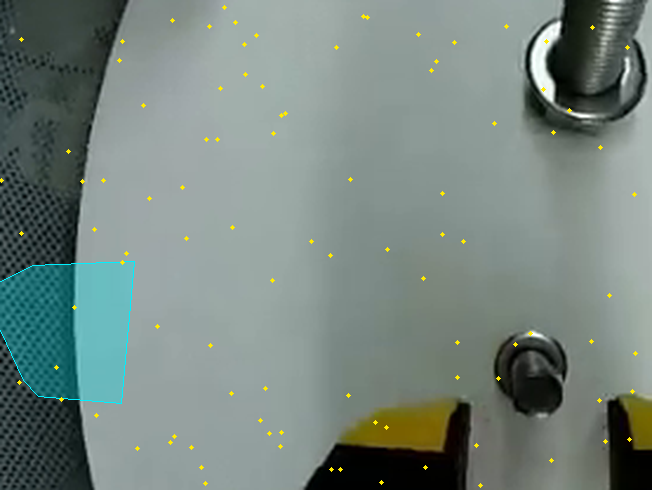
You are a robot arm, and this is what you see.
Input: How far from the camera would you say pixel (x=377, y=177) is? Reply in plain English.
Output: That's 16.1 centimeters.
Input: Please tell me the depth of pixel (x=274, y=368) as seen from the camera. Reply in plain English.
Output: Looks like 16.4 centimeters.
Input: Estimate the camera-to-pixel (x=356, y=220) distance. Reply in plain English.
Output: Pixel (x=356, y=220) sits about 16.1 centimeters away.
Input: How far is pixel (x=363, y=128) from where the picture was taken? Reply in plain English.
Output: Depth: 16.5 centimeters.
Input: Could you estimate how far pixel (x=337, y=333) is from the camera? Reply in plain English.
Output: Its depth is about 15.8 centimeters.
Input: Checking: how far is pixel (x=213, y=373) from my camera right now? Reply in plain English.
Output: It's 17.3 centimeters away.
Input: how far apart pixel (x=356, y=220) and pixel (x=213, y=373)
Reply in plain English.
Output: It comes to 7.6 centimeters.
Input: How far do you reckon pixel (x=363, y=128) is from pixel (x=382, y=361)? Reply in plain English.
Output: Just about 7.7 centimeters.
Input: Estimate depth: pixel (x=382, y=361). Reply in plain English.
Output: It's roughly 15.1 centimeters from the lens.
